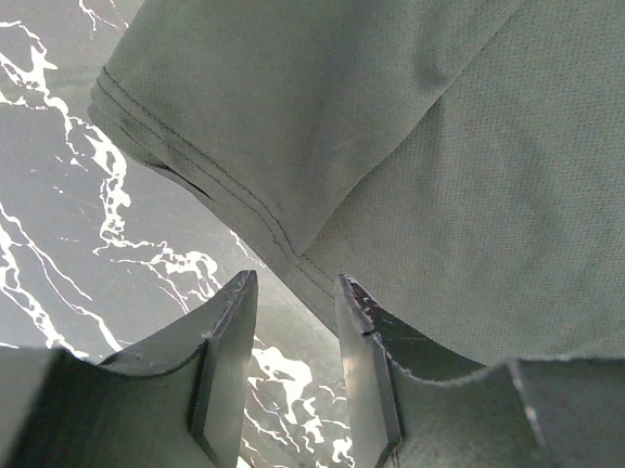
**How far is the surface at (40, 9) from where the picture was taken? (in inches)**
7.3 in

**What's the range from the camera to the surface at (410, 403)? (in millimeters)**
55 mm

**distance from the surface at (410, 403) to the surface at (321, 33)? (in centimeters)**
14.7 cm

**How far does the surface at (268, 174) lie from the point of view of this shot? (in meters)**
0.193 m

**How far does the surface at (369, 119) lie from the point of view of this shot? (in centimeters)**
17.2 cm

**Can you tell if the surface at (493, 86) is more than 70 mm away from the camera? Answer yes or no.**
Yes

